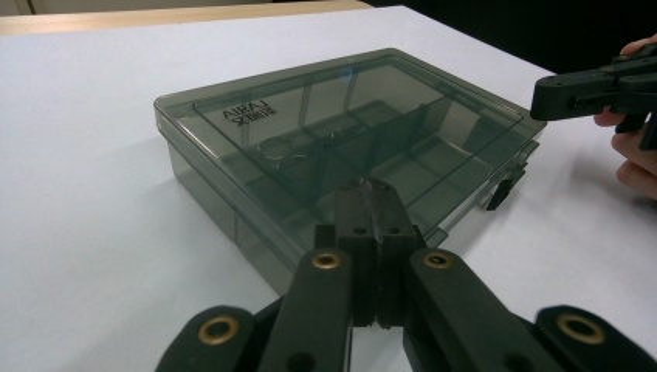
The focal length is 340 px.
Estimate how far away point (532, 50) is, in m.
0.82
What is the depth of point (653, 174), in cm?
23.7
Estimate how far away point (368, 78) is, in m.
0.27
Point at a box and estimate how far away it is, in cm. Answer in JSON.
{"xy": [385, 101], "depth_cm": 29.9}
